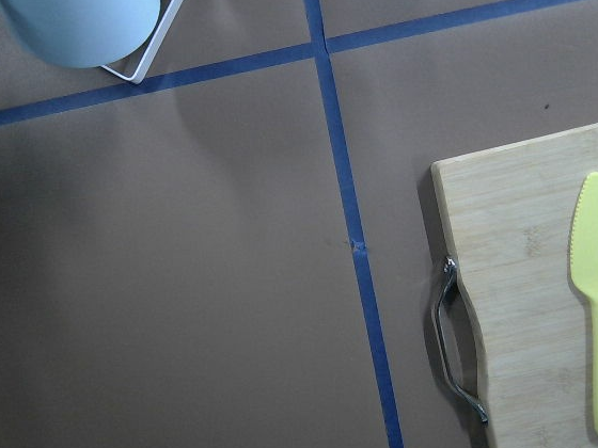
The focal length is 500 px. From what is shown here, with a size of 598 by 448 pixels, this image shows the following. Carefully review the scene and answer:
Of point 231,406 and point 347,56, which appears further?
point 231,406

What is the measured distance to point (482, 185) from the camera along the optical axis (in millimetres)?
317

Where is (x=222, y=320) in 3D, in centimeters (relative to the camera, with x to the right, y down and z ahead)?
(-5.3, 6.7, 34.2)

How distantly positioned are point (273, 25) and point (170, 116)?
0.300 feet

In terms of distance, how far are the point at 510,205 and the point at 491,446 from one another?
0.162 meters

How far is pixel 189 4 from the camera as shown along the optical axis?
324mm

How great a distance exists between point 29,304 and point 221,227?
146 millimetres

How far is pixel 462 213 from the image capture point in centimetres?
31.9

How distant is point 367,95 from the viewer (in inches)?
12.87

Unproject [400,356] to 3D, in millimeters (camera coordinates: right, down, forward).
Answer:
(69, 91, 342)

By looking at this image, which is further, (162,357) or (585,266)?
(162,357)

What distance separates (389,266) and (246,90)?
0.152 meters

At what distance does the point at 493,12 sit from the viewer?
0.321 meters

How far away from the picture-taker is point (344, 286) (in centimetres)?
33.9

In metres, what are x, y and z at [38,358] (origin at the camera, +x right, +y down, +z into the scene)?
(-0.183, 0.095, 0.345)

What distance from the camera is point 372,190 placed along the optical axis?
332 mm

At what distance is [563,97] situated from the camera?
0.325m

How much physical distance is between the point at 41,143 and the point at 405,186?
24.8 centimetres

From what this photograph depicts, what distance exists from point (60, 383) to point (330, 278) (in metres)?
0.204

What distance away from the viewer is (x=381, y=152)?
330 millimetres
